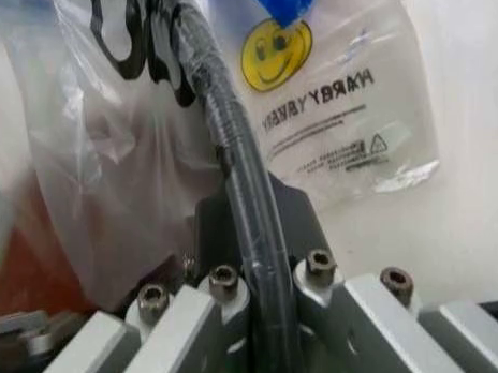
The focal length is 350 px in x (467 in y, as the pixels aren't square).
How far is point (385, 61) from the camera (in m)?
0.384
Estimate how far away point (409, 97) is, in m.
0.384
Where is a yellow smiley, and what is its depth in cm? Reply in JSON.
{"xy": [276, 50], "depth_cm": 40.5}
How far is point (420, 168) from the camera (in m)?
0.400
